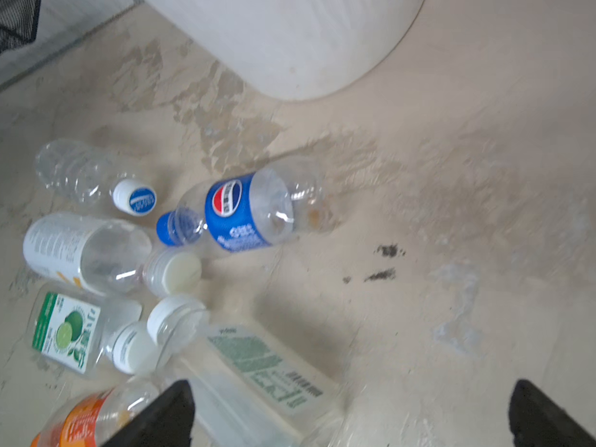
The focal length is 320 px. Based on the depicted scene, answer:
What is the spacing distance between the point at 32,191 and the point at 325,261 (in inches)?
19.36

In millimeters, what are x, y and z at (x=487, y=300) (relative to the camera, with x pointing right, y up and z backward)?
(123, -47, -192)

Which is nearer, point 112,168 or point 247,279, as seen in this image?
point 247,279

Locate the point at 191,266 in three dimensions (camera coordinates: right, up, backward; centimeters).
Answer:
(-8.8, -3.5, -30.1)

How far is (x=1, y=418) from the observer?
0.44 metres

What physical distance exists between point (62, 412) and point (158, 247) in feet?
0.46

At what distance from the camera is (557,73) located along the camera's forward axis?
0.647ft

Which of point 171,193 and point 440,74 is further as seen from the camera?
point 171,193

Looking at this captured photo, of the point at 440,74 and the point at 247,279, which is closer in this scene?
the point at 440,74

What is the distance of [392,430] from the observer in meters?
0.21

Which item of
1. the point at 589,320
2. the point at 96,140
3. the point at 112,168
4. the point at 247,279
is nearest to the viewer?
the point at 589,320

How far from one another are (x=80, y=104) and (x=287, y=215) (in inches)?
17.82

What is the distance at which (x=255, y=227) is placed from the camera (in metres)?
0.24

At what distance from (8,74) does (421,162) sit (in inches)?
29.59

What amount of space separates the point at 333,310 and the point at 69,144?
1.122 feet

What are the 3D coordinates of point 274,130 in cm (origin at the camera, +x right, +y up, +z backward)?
(-1.9, 8.4, -32.1)

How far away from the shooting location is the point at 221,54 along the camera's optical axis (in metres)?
0.27

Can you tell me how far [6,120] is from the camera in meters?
0.65

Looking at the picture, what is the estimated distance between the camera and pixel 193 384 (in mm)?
221

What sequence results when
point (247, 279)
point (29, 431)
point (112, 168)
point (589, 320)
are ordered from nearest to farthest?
point (589, 320) → point (247, 279) → point (112, 168) → point (29, 431)

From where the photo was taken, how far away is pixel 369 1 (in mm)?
225

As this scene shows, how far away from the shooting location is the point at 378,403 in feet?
0.71

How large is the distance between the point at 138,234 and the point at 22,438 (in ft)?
0.90
